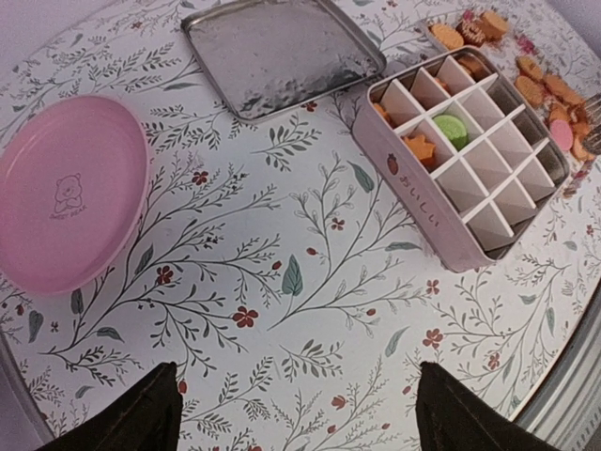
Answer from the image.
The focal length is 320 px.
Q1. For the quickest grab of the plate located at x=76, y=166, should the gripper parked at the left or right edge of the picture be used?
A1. left

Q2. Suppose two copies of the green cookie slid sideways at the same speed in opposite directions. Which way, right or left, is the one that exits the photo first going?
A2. right

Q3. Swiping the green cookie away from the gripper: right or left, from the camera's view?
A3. right

